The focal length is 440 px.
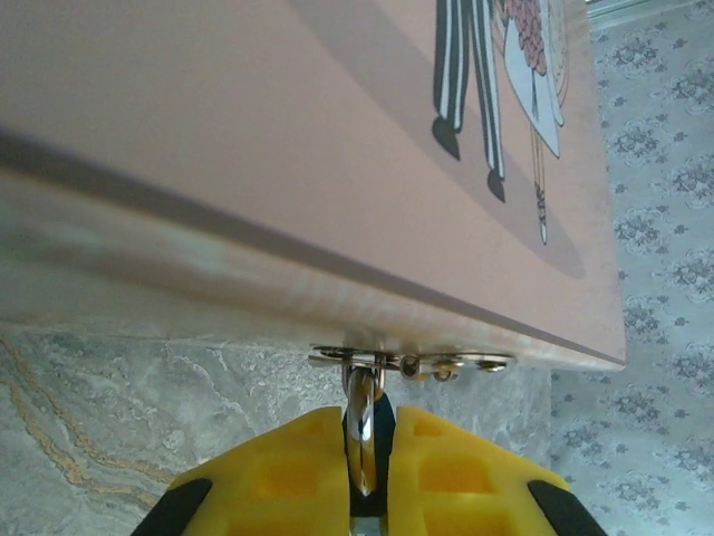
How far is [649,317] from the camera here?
1.853ft

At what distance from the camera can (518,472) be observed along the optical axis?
6.4 centimetres

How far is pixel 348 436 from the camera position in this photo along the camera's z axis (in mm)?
74

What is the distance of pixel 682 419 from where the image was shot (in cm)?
54.5

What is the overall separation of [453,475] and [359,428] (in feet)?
0.054

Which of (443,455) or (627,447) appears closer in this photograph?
(443,455)

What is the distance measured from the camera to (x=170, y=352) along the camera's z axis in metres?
0.133

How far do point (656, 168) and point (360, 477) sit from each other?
64.1cm

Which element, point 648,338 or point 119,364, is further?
point 648,338

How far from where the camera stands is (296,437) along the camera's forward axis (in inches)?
3.02

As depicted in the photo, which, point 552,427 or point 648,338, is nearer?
point 648,338

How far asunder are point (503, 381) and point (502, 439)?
0.175ft

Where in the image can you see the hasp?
(407, 360)

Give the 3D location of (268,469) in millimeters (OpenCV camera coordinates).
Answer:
(-15, 31, 67)

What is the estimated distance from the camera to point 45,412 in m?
0.106

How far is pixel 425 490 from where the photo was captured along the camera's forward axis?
62 millimetres

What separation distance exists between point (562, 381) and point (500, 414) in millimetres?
277

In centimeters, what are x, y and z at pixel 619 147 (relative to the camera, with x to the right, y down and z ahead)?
(34.5, -16.2, 58.2)
